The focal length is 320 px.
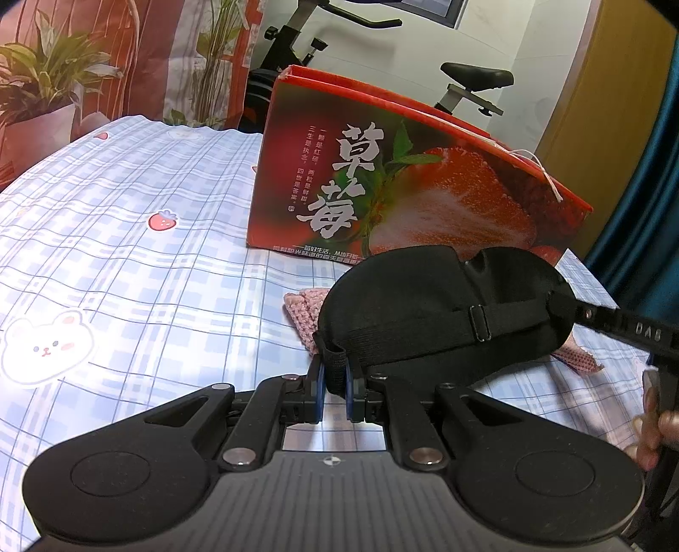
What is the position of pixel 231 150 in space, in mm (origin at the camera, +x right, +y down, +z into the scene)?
(-140, -188, 387)

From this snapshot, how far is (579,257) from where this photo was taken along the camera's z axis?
0.753m

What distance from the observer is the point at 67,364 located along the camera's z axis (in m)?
0.120

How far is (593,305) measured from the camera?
176 millimetres

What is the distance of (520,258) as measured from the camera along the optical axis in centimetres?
21.4

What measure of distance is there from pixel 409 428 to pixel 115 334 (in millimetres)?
161

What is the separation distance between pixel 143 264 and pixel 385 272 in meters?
0.163

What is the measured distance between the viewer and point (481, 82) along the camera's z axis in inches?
30.06

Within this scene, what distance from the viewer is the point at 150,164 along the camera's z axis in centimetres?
30.3

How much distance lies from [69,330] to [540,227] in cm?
36.7

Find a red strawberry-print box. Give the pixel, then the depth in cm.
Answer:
(403, 187), 21.2 cm

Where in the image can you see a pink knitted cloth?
(303,308)

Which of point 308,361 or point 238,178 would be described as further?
point 238,178

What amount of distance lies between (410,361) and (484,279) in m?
0.092

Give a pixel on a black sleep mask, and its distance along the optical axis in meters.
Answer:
(441, 310), 0.180 meters

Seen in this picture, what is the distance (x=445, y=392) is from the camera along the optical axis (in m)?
0.087

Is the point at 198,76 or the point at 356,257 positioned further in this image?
the point at 198,76

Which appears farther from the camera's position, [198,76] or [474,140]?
[198,76]

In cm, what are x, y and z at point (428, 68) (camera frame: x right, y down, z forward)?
(38.7, -90.3, 103.0)

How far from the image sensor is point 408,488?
5.0 cm
